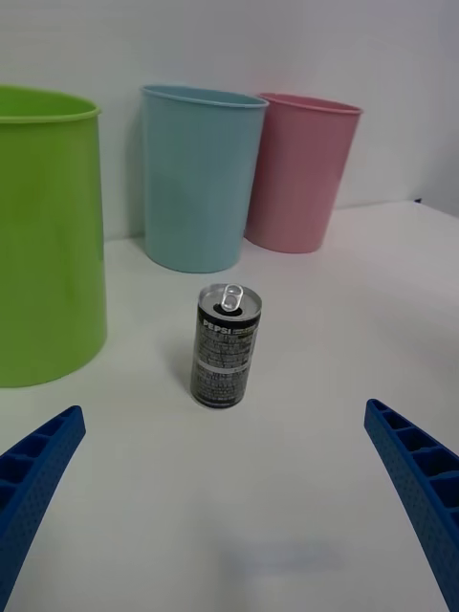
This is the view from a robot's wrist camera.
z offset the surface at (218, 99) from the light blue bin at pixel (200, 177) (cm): 8.3
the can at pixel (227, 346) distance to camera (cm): 29.9
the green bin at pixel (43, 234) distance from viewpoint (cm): 26.8
